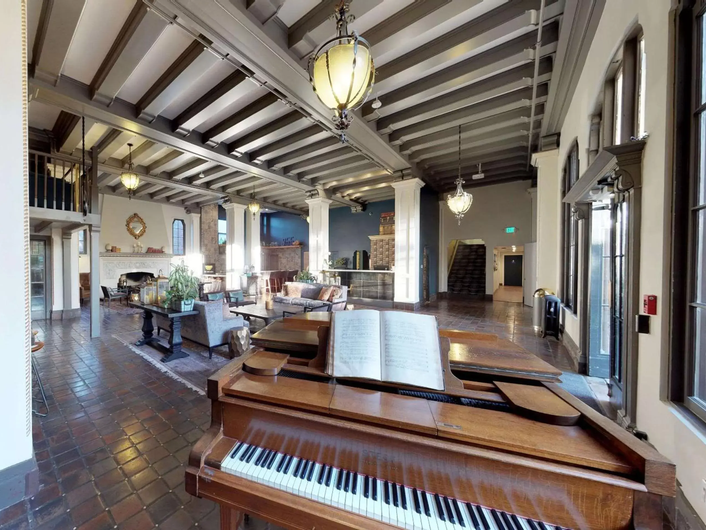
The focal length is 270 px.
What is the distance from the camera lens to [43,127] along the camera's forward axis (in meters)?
5.19

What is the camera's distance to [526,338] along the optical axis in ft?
15.3

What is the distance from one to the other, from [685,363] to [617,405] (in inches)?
52.0

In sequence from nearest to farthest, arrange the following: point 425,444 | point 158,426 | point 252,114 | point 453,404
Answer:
point 425,444, point 453,404, point 158,426, point 252,114

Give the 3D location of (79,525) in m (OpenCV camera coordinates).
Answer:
(-1.43, 1.35, 1.39)

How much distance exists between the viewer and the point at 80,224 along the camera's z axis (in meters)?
4.86

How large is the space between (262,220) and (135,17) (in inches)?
459

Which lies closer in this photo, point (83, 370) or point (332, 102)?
point (332, 102)

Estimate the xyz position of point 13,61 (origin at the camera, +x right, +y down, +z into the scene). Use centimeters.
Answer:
(-195, -117, 154)

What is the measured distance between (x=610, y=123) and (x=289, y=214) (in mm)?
12131

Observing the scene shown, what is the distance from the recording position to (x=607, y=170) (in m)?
2.19

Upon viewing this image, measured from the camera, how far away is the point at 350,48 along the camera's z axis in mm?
1709

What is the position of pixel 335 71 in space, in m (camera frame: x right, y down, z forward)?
(-0.12, -1.27, 1.77)

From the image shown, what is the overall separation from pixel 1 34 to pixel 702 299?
4075mm

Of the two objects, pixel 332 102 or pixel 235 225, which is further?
pixel 235 225

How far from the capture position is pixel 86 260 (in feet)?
28.7

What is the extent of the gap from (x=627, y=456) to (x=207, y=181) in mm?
9903

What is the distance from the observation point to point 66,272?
631cm

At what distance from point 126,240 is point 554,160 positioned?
12.7 metres

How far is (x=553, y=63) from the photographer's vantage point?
346 cm

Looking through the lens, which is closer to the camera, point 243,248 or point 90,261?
point 90,261

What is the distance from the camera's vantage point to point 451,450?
0.78 meters

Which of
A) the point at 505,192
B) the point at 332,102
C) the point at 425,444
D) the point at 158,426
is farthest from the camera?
the point at 505,192
